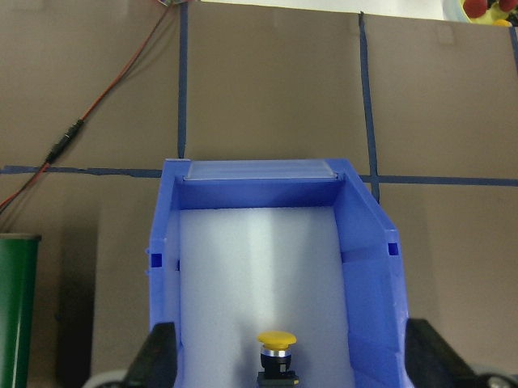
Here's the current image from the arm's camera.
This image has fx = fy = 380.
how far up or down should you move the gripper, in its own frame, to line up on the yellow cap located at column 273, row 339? 10.1 cm down
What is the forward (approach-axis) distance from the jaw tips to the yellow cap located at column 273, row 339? ~18.5 cm
